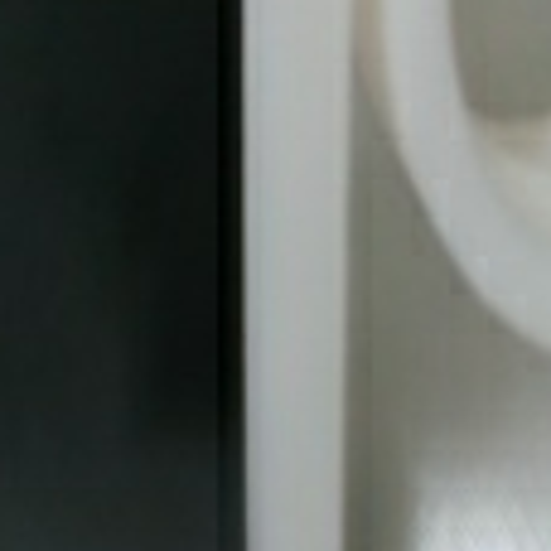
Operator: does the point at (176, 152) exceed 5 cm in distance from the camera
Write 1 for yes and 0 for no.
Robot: 1
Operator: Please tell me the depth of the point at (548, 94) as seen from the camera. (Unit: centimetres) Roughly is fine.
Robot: 8
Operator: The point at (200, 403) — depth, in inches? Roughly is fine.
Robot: 4
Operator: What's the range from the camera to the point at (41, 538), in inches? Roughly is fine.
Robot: 4
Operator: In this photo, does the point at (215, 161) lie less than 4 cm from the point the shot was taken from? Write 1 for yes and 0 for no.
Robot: 0
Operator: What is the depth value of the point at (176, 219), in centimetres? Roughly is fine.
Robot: 9
